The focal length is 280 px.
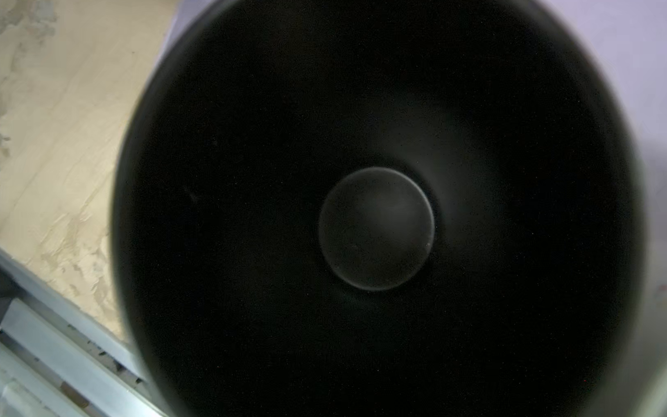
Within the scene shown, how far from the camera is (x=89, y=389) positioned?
17.8 centimetres

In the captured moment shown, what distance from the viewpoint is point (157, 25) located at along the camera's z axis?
0.611 ft

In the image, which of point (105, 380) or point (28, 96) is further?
point (28, 96)

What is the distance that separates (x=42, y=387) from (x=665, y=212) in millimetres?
360

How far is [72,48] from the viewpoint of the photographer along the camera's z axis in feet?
0.65

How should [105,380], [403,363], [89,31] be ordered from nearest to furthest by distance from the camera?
[403,363]
[105,380]
[89,31]

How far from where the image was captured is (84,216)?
0.19m

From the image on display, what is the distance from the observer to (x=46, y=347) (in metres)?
0.19

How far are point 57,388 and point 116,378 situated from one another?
0.04 m

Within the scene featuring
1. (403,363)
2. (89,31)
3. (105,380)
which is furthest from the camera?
(89,31)

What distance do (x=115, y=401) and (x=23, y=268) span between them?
104mm

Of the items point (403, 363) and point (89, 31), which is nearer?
point (403, 363)

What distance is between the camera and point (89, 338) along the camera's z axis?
18.1cm

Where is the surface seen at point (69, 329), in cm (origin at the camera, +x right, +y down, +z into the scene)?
(-16.8, 7.3, 18.5)

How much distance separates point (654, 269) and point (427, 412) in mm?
137

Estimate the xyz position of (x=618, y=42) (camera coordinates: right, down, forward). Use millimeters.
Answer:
(138, -75, 128)

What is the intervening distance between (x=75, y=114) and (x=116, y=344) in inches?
5.57

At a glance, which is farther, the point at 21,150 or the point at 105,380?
the point at 21,150

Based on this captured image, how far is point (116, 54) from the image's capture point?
0.19 metres

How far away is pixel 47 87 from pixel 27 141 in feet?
0.12

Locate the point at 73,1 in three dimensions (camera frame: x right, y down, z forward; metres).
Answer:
(-0.173, -0.130, 0.201)

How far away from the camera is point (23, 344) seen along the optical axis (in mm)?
191

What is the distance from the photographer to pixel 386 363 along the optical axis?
0.09 meters
